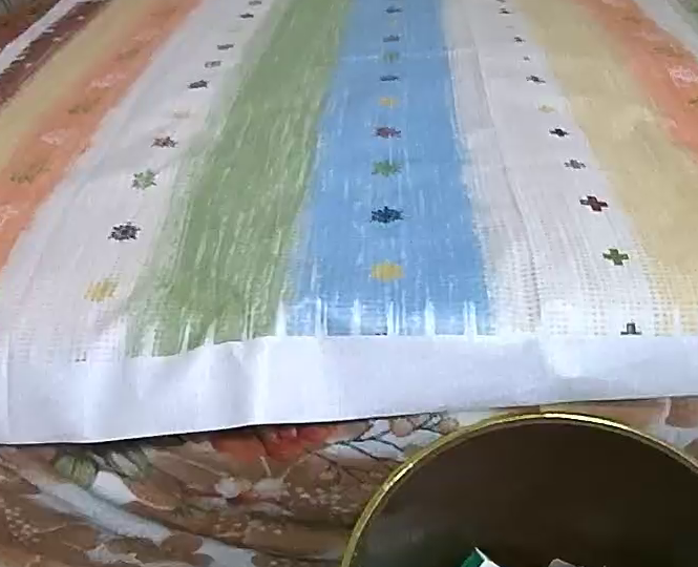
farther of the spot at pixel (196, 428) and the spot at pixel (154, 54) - the spot at pixel (154, 54)
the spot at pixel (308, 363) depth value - 0.358m
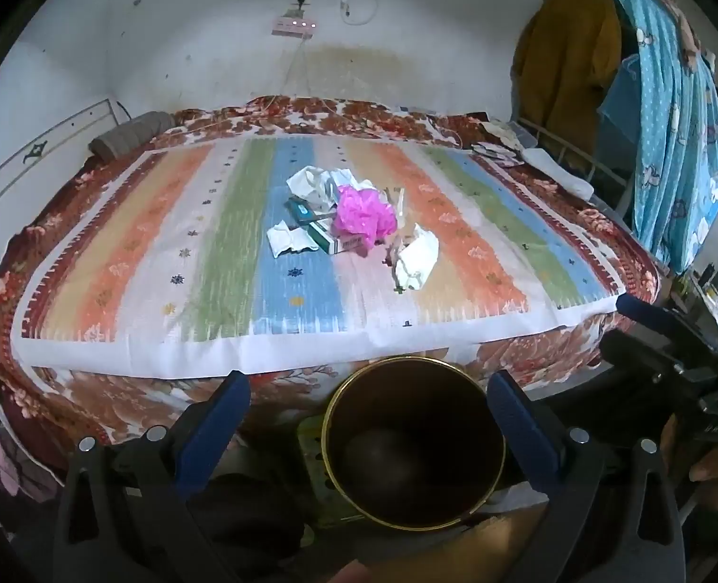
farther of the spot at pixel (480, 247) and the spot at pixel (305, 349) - the spot at pixel (480, 247)
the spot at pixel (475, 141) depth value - 1.135m
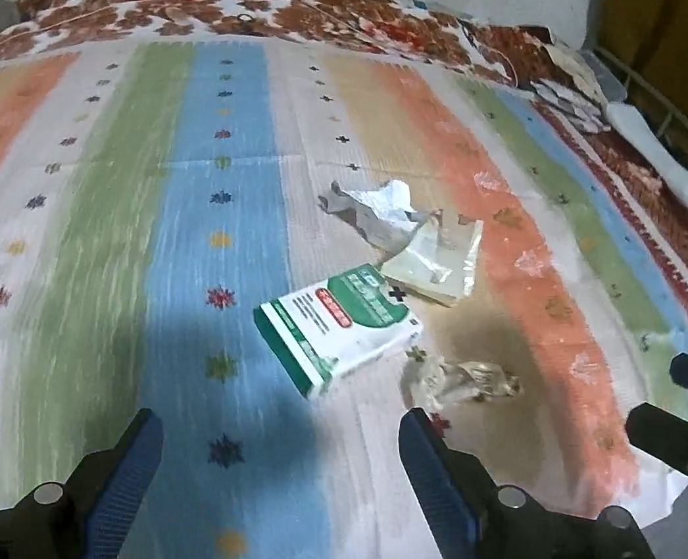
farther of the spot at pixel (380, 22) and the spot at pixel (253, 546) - the spot at pixel (380, 22)
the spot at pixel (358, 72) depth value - 0.660m
